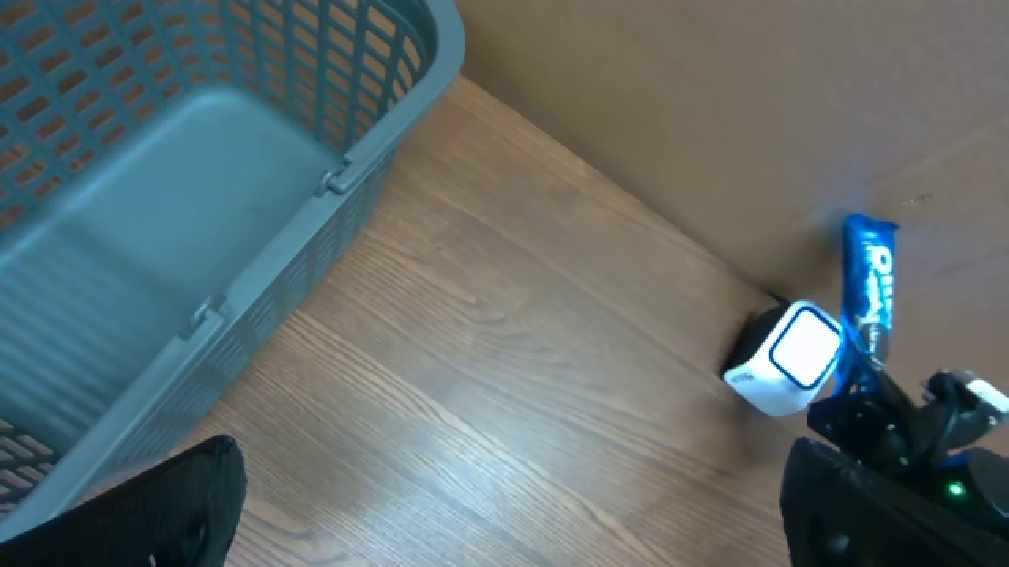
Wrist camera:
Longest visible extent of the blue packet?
15.0 cm
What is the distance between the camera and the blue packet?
53.5 cm
